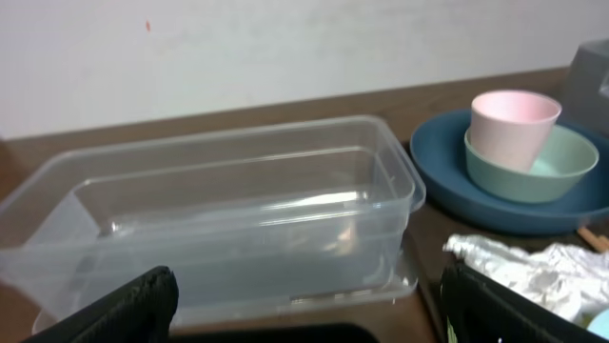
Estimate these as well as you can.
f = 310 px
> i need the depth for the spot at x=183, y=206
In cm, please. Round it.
36
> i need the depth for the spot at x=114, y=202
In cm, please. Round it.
35
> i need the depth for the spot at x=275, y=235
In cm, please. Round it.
23
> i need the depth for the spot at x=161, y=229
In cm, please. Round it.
35
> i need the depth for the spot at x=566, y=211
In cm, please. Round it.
29
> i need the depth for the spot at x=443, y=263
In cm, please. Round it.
28
